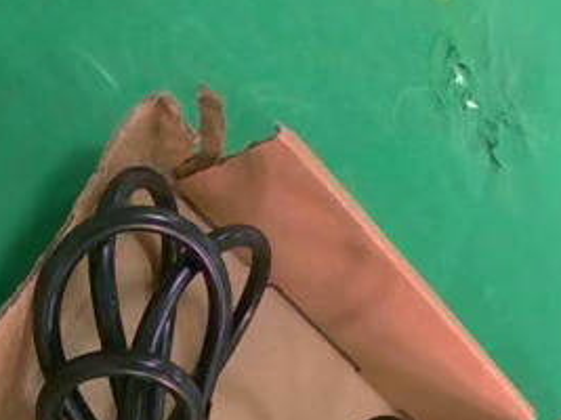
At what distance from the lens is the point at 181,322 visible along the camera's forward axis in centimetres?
28.2

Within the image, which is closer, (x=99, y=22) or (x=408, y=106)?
(x=99, y=22)

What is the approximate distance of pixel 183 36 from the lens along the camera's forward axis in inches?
12.40

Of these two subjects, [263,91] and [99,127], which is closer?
[99,127]

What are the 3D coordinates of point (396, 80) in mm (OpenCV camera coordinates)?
(57, -63, 405)

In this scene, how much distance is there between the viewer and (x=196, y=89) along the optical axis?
314mm

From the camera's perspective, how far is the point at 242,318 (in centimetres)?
26.8

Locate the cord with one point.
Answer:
[146,387]

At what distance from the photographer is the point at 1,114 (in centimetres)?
25.6

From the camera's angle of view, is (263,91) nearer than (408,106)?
Yes

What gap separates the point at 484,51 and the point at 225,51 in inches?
7.86

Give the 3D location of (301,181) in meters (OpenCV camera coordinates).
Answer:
(0.007, -0.009, 0.270)

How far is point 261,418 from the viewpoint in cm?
30.1

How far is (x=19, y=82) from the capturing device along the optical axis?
0.262 metres

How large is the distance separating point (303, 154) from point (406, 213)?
0.448 feet

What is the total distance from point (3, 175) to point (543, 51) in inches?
14.94

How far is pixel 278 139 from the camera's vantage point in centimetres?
25.9

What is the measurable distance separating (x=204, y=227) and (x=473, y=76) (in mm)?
222
